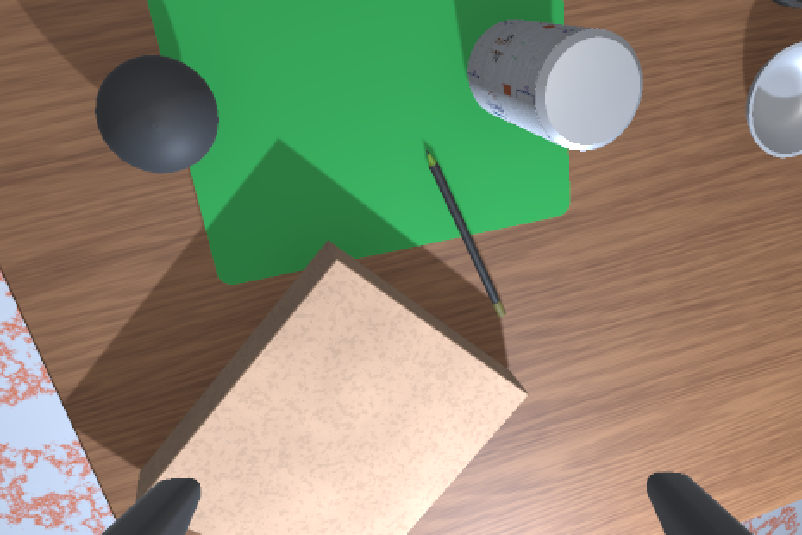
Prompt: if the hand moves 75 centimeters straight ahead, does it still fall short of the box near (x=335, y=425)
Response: No.

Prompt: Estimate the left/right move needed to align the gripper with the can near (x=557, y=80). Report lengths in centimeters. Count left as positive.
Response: -7.3

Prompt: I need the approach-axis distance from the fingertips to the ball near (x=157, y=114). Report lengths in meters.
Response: 0.300

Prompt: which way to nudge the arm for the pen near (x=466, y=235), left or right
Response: right

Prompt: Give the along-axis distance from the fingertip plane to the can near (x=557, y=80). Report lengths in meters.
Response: 0.299

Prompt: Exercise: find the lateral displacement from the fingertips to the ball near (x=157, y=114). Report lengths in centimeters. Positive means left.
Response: 14.3

